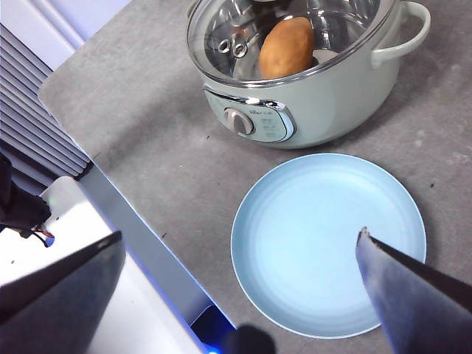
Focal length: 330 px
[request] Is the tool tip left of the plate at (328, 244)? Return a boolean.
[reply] True
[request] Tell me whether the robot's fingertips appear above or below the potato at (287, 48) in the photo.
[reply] Below
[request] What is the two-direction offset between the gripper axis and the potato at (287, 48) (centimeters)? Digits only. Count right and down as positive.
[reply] [5.3, -7.1]
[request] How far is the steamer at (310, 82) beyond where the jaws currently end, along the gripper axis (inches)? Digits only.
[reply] 8.6
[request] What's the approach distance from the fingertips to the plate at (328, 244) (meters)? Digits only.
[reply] 0.196
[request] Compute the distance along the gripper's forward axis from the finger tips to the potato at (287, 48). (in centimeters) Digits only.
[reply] 29.8
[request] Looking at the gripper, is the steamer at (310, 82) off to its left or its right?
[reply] right
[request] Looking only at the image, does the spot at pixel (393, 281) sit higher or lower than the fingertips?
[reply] Lower
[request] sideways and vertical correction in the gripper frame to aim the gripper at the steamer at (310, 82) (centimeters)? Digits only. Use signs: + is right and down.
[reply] [6.6, -4.1]
